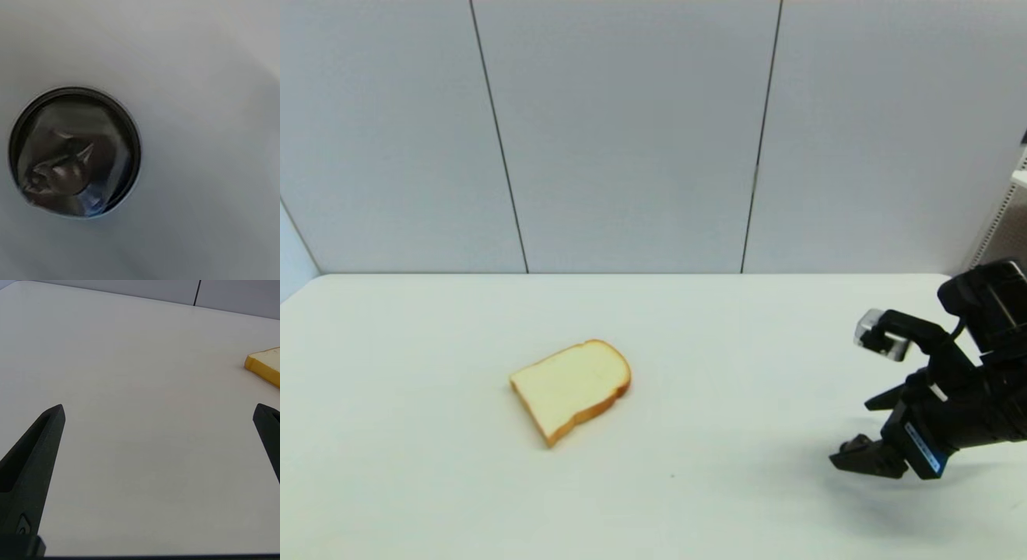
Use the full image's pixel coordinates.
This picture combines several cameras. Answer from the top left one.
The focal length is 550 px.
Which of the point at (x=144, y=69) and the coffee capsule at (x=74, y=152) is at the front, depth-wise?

The coffee capsule at (x=74, y=152).

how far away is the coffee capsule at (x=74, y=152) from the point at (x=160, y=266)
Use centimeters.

5.2 centimeters.

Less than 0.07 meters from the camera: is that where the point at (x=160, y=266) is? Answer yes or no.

No.

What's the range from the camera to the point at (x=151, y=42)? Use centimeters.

15.6 centimeters.

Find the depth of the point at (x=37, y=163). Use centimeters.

12.7 centimeters.

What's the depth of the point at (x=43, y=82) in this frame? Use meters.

0.153 meters.

